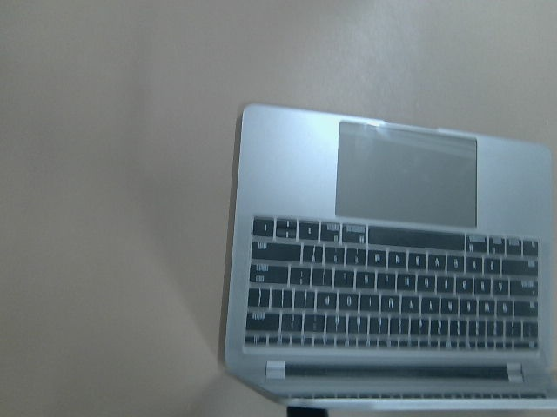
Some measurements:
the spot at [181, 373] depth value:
31.5 cm.
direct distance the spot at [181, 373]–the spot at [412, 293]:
20.3 cm.
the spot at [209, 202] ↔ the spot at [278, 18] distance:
17.6 cm.
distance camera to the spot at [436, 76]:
38.6 cm.
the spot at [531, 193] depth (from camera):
38.8 cm.
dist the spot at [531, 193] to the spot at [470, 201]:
6.8 cm.
